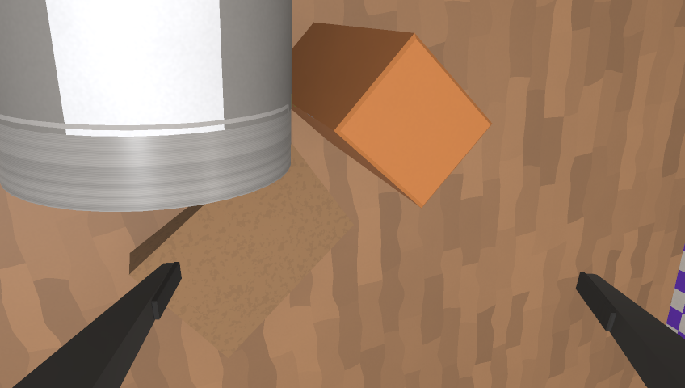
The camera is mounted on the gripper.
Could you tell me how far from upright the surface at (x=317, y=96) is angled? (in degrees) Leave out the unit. 0
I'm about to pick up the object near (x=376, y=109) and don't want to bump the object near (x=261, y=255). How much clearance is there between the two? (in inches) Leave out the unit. 0.3
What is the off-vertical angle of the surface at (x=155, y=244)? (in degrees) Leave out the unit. 1
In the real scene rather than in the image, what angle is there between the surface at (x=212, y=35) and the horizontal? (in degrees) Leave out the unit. 17
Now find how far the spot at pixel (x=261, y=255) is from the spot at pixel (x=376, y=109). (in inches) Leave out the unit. 3.6
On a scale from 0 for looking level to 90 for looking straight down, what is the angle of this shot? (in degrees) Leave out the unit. 60
